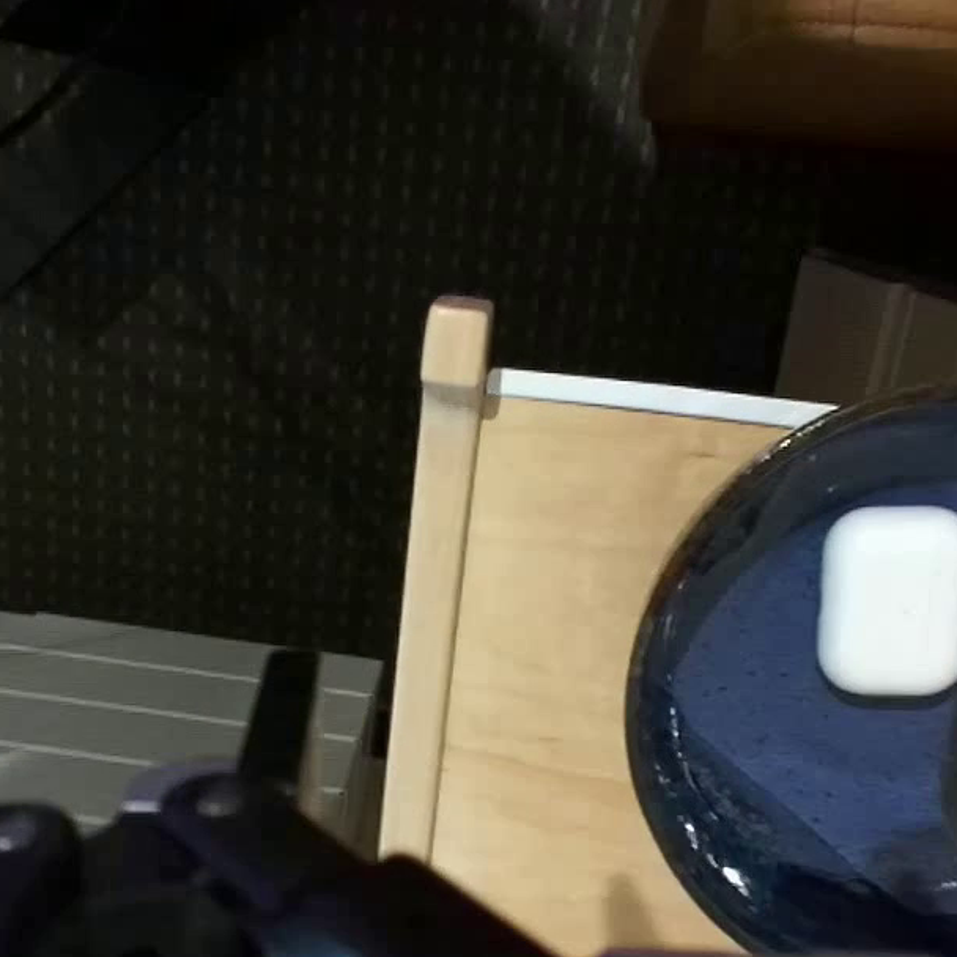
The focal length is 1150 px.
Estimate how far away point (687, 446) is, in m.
0.37
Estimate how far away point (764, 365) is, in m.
1.07
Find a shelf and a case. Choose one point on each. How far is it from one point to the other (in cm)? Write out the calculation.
Shelf: pixel (565, 625), depth ≈ 39.7 cm
Case: pixel (899, 598), depth ≈ 35.7 cm
Offset across the image ≈ 9.9 cm
Depth offset = 39.7 - 35.7 = 4.0 cm
Distance = √(offset across the image² + depth offset²) = √(9.9² + 4.0²) = 10.7 cm
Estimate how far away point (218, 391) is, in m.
1.12
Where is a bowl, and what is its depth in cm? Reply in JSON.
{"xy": [768, 767], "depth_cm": 38.9}
